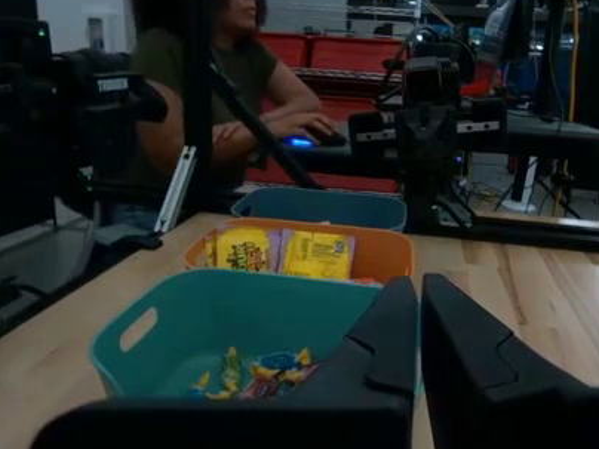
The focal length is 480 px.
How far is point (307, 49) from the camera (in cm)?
271.6
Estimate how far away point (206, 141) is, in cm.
77.1
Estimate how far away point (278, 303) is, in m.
0.392
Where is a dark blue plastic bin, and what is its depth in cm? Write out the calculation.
Pixel: (352, 209)
Opposite edges: (241, 200), (405, 214)
Apparent size = √((405 − 241)² + (214 − 200)²) = 165 px
True size ≈ 21.1 cm
Distance from the camera = focal length × true size ÷ apparent size = 480 × 21.1 ÷ 165 = 61.4 cm
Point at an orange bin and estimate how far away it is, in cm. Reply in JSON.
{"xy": [381, 246], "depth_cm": 51.3}
